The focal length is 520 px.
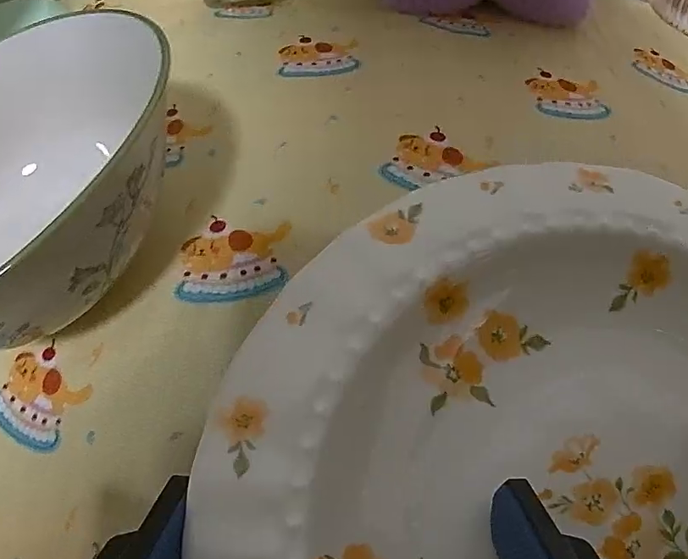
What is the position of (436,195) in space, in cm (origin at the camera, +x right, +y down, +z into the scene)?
(2.5, -2.3, 13.8)

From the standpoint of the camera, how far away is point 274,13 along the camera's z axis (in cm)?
25.5

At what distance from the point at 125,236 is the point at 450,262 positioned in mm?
83

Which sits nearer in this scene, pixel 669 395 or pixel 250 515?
pixel 250 515

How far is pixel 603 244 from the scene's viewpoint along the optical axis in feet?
0.42

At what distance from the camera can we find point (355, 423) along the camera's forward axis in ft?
0.36

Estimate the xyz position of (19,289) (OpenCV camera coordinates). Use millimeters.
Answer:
(-71, 0, 99)

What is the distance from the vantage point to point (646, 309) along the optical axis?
0.13m

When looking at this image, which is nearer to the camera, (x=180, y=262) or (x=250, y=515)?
(x=250, y=515)

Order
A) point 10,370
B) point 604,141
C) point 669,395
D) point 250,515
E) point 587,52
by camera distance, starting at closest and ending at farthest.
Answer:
point 250,515 < point 669,395 < point 10,370 < point 604,141 < point 587,52

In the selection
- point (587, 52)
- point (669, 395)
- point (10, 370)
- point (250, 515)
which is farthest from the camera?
point (587, 52)

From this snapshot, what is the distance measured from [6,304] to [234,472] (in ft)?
0.21

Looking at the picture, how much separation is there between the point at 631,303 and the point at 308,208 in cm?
10.9

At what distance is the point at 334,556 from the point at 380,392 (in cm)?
3.8

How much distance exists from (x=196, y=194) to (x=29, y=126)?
0.07 meters

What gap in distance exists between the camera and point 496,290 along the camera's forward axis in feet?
0.42

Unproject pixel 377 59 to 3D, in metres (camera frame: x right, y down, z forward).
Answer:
(0.015, -0.102, 0.225)

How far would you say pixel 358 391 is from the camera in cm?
11.1

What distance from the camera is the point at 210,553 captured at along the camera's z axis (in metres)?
0.09

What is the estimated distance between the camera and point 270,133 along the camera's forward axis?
0.20 m

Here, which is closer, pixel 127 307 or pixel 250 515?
pixel 250 515

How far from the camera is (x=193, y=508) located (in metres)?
0.09

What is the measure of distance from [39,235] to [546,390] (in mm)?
127
